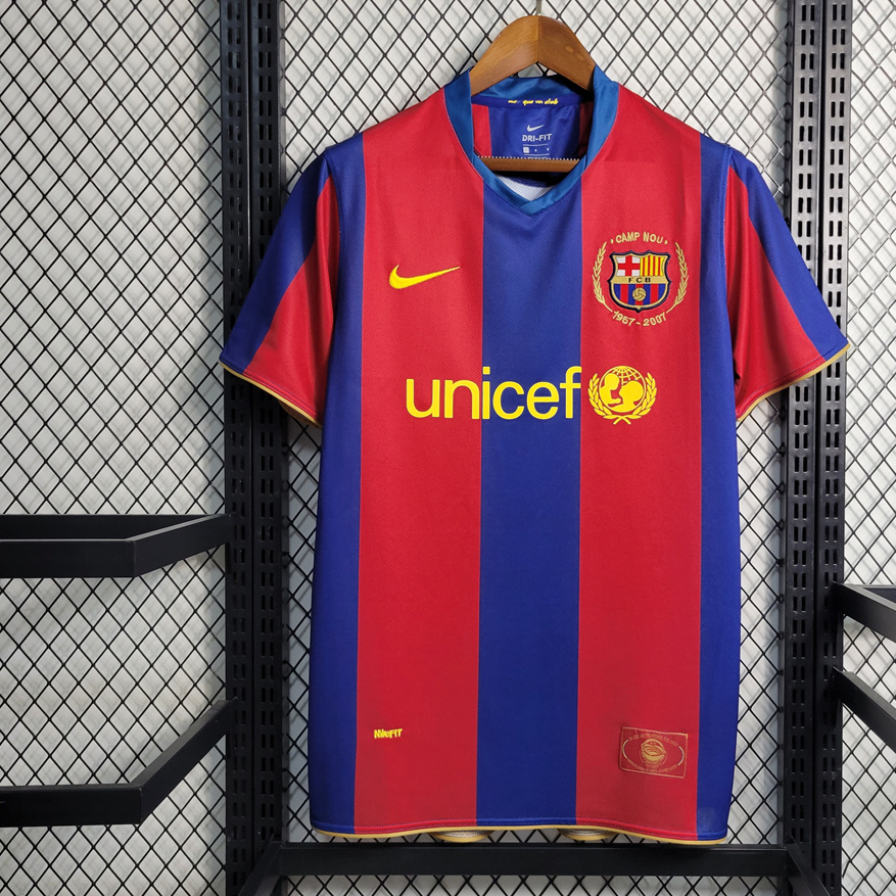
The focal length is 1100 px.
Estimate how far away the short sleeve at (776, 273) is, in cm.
111.0
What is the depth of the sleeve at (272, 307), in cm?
111.0
